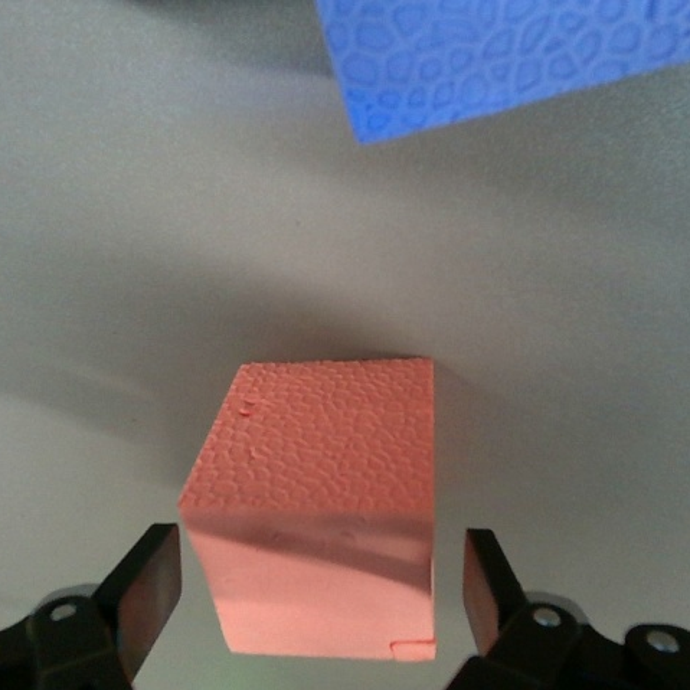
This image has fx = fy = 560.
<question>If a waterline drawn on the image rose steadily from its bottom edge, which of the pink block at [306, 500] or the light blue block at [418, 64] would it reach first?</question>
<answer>The pink block</answer>
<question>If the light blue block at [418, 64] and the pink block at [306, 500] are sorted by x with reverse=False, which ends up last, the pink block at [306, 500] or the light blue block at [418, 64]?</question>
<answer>The light blue block</answer>
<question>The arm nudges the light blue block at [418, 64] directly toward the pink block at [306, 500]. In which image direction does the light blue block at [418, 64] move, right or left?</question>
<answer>Left</answer>
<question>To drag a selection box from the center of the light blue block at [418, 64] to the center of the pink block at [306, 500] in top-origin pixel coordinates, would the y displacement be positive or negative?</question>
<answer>Positive</answer>
